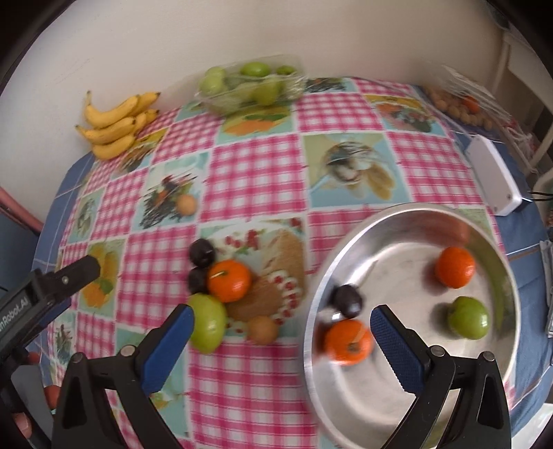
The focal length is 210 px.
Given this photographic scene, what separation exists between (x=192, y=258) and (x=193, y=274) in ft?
0.056

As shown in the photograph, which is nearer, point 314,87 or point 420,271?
point 420,271

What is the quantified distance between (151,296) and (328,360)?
0.200 m

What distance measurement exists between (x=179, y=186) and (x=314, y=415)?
0.302m

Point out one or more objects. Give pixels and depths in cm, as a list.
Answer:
- steel bowl (403,282): 17.3 cm
- small brown fruit (263,329): 15.8 cm
- desk (256,173): 24.7 cm
- green apple (207,323): 15.6 cm
- tangerine (229,280): 17.1 cm

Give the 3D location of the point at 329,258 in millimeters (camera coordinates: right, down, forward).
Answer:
(38, 12, 161)

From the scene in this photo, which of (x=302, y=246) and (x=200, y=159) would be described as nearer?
(x=302, y=246)

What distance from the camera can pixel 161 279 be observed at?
213mm

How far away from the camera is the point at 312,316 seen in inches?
5.83

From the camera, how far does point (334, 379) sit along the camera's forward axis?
14.9cm

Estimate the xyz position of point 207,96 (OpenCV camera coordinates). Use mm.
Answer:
(-118, -238, 269)

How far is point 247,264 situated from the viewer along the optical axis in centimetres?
20.5

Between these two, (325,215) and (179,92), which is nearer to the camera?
(325,215)

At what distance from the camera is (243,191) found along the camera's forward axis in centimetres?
23.9

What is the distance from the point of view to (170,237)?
0.232m

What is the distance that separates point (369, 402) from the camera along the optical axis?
136mm

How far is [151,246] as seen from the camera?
0.233m

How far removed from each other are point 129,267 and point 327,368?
26.0cm
